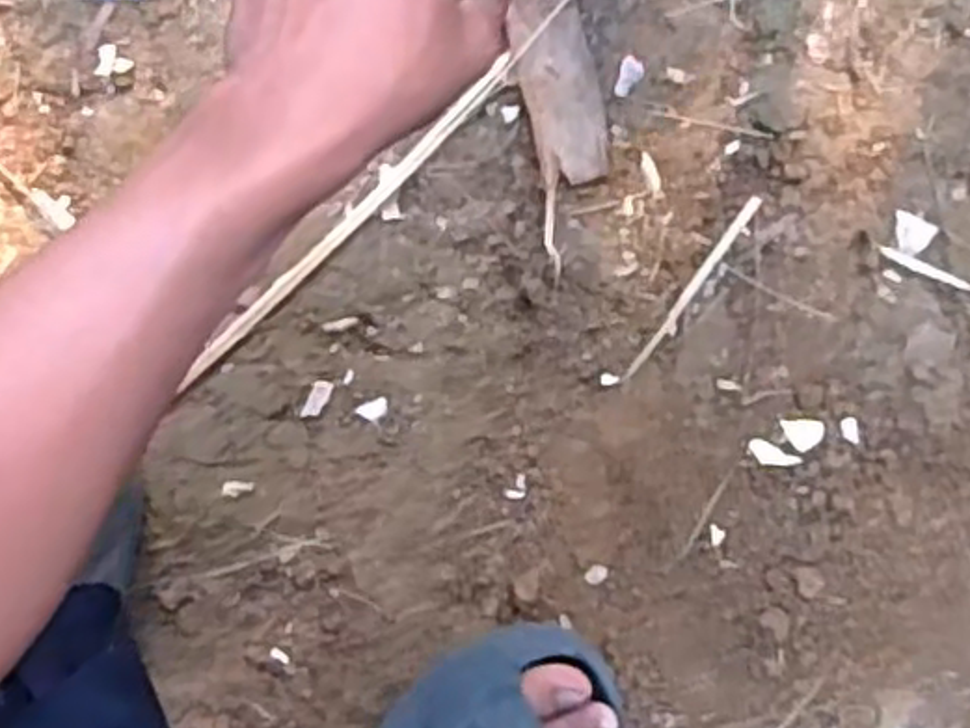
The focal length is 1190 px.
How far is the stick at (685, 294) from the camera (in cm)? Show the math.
Edges: (760, 196), (624, 388)
Actual span ≈ 13.2 cm
Apparent span = sqrt((760 - 624)^2 + (388 - 196)^2) = 235 px
Depth = focal length * actual span / apparent span = 1190 * 13.2 / 235 = 66.8 cm
